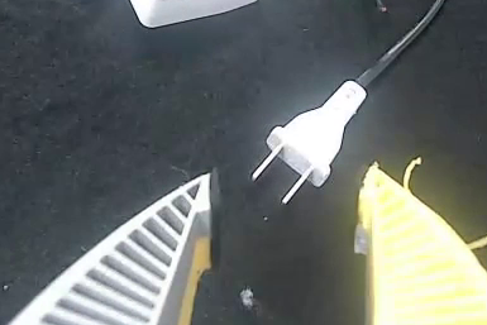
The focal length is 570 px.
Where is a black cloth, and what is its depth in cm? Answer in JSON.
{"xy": [47, 114], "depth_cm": 19.2}
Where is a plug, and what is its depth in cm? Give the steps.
Pixel: (306, 144)
Endpoints: (285, 126), (338, 151)
Span in pixels = √((338 − 285)² + (151 − 126)²) = 59 px
Physical span ≈ 2.0 cm
Depth = focal length × physical span ÷ span in pixels = 570 × 2.0 ÷ 59 = 19.3 cm
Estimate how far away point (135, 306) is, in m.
0.089
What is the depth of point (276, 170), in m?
0.198
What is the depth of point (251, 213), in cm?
19.0
